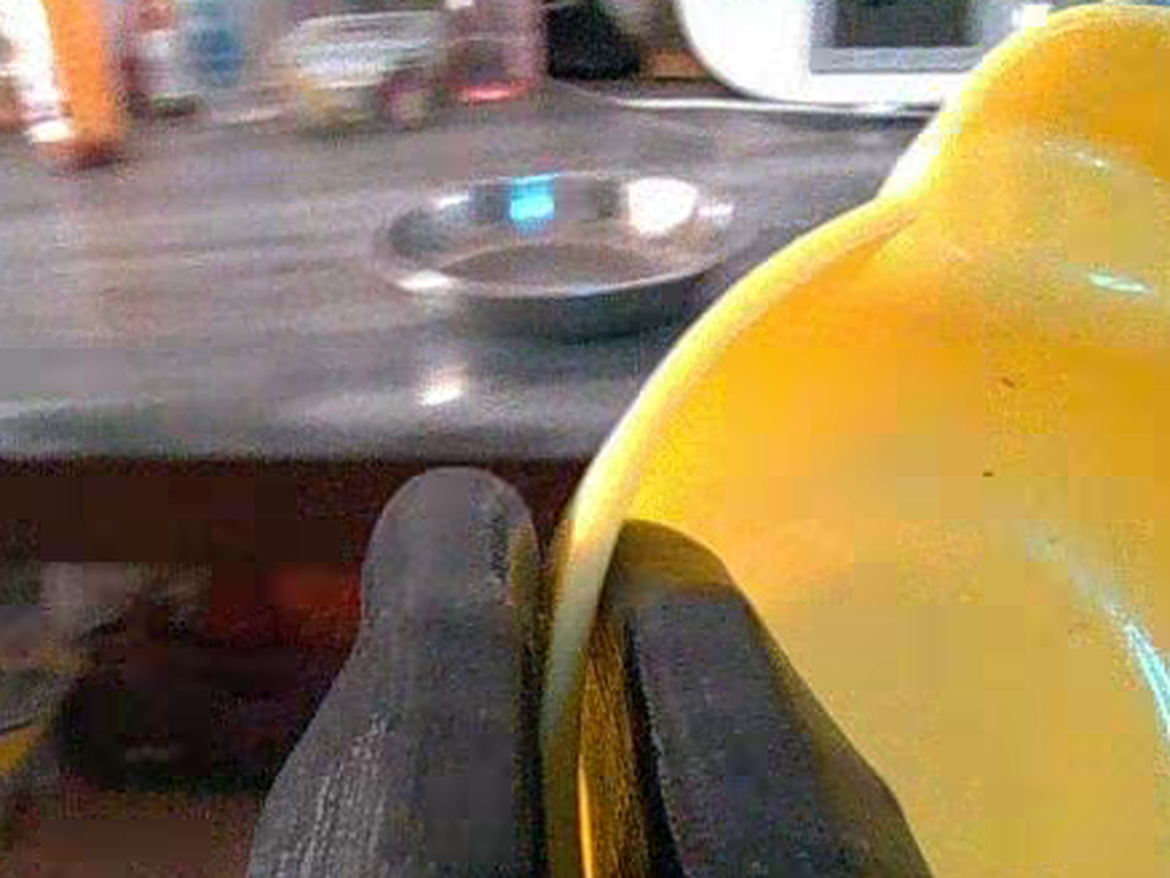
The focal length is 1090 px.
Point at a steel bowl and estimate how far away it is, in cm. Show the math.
Position in the image: (560, 255)
Edge pixels: (378, 256), (724, 256)
Span in pixels = 724 - 378 = 346 px
Physical span: about 13.8 cm
Distance = focal length * physical span / span in pixels = 1090 * 13.8 / 346 = 43.5 cm
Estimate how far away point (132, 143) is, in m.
0.77
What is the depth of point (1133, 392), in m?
0.14
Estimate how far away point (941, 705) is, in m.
0.14
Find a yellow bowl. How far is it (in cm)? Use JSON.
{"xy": [994, 437], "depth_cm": 14.0}
